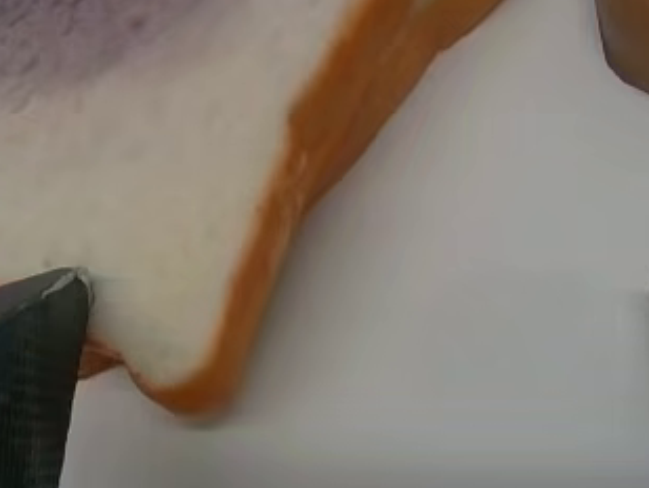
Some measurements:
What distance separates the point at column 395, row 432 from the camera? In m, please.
0.106 metres, roughly.
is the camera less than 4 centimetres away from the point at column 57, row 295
No
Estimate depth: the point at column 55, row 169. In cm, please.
Somewhere near 11.5 centimetres.
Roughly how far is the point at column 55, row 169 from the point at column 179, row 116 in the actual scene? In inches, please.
I get 0.7 inches.
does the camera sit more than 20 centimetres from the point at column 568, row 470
No
